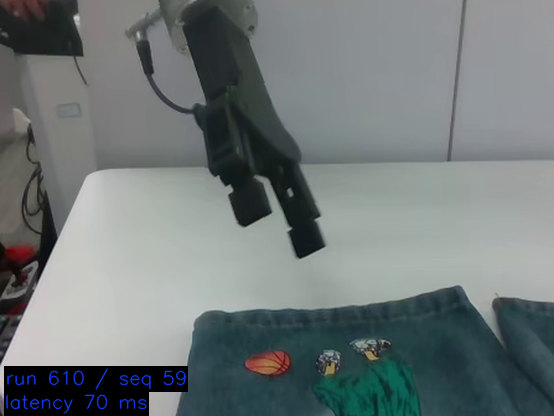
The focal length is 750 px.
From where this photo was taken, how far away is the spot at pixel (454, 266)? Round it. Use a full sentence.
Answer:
From the lens, the spot at pixel (454, 266) is about 0.59 meters away.
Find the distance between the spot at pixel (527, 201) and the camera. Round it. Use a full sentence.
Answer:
The z-distance from the camera to the spot at pixel (527, 201) is 0.73 meters.
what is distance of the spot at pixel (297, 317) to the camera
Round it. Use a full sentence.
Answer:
From the viewpoint of this photo, the spot at pixel (297, 317) is 0.51 meters away.
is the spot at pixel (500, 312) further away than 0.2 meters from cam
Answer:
Yep.
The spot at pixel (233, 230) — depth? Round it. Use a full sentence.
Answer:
Judging by eye, the spot at pixel (233, 230) is 0.66 meters from the camera.
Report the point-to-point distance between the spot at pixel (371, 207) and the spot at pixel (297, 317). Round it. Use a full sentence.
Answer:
The segment joining the spot at pixel (371, 207) and the spot at pixel (297, 317) has a length of 0.23 meters.
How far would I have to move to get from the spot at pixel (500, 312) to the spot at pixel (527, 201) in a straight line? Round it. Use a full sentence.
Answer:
The vector from the spot at pixel (500, 312) to the spot at pixel (527, 201) has a length of 0.24 meters.
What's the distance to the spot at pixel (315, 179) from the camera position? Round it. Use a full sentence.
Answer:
Relative to the camera, the spot at pixel (315, 179) sits at a depth of 0.79 meters.
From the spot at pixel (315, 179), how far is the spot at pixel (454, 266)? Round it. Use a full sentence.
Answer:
Measured in 3D, the distance from the spot at pixel (315, 179) to the spot at pixel (454, 266) is 0.24 meters.
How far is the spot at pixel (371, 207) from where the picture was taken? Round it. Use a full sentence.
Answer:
From where the picture was taken, the spot at pixel (371, 207) is about 0.72 meters away.
